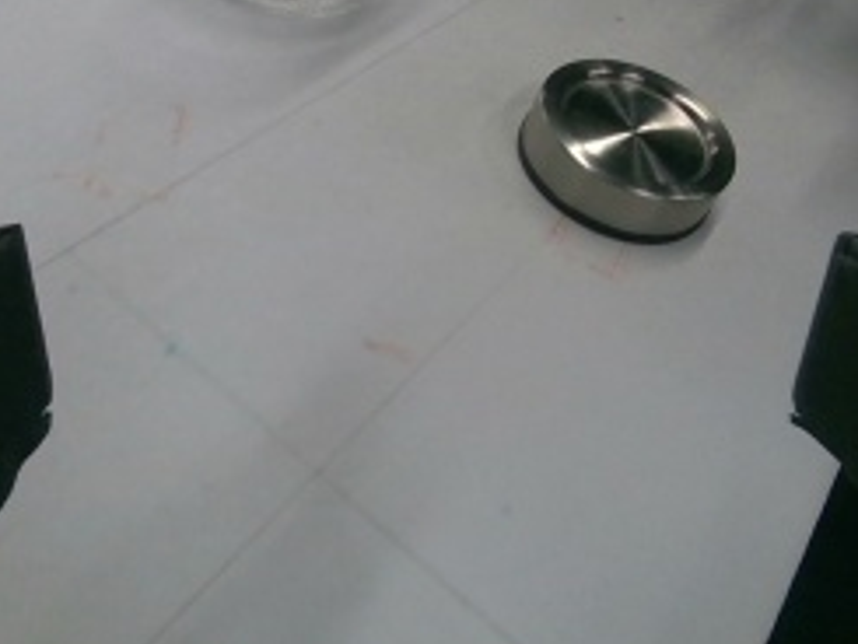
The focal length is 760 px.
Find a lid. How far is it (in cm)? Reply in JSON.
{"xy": [628, 145], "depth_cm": 25.6}
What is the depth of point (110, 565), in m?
0.162
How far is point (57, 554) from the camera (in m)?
0.161
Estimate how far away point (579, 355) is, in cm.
22.3
